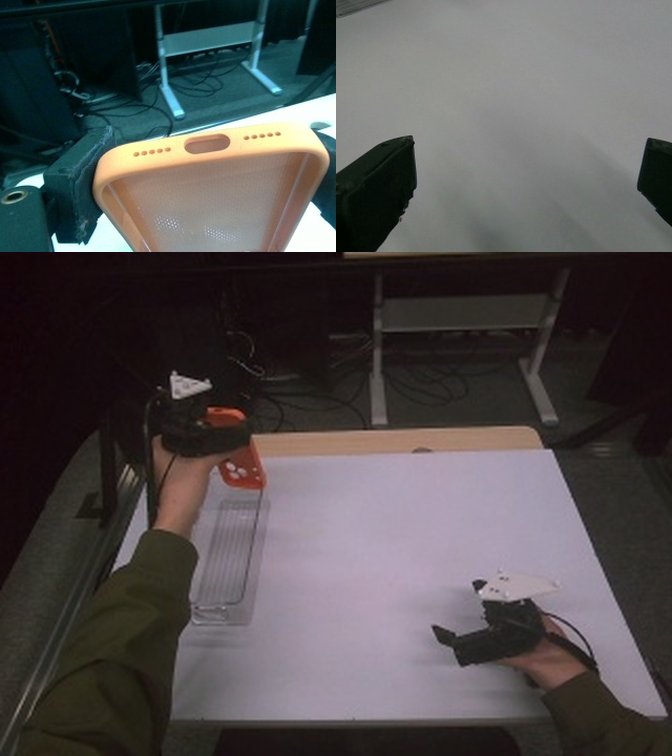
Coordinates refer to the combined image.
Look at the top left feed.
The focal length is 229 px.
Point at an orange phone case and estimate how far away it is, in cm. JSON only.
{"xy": [209, 184], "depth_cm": 7.9}
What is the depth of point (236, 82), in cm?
173.3
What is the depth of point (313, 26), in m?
1.328
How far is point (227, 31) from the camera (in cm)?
157.6
